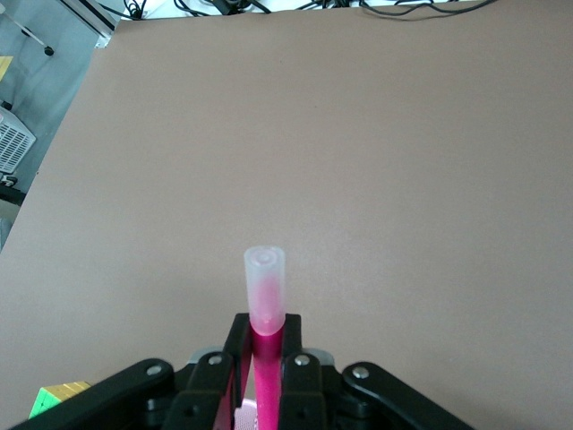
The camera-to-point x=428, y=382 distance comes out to 32.4 cm.
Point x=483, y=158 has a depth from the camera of 36.0 cm.
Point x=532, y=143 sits 34.6 cm from the camera.
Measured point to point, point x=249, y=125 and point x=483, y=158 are 30.4 cm apart.
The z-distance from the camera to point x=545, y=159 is 33.7 cm.
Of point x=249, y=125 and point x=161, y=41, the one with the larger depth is point x=161, y=41.
